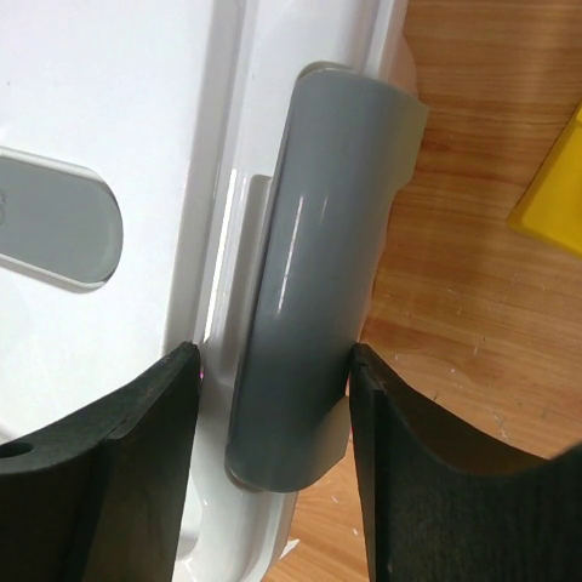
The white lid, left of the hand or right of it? left
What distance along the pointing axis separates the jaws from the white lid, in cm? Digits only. 4.7
